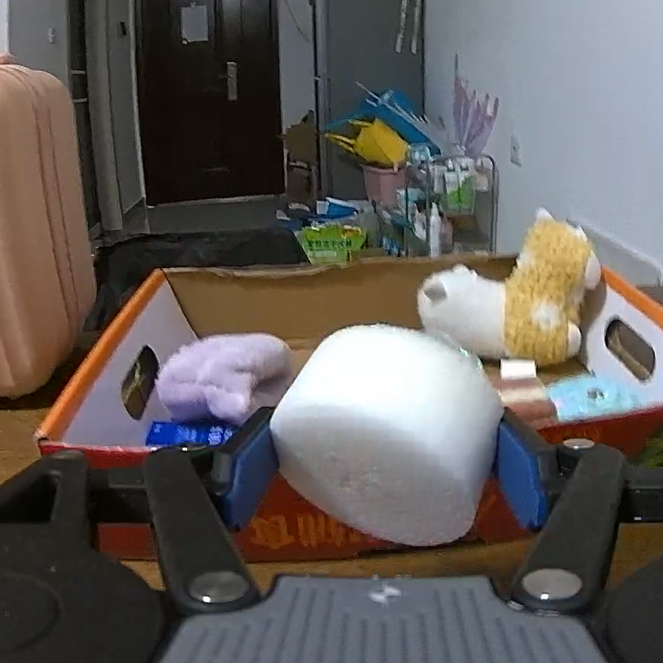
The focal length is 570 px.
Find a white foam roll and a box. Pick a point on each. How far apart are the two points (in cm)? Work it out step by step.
White foam roll: at (383, 430), depth ≈ 11.8 cm
Box: at (104, 412), depth ≈ 25.6 cm
Gap in the image plane ≈ 14.5 cm
Depth gap = 25.6 − 11.8 = 13.8 cm
Straight-line distance = √(gap in the image plane² + depth gap²) = √(14.5² + 13.8²) = 20.0 cm
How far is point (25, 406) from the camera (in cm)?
34.3
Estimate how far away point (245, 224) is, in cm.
390.3
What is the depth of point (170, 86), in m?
4.145
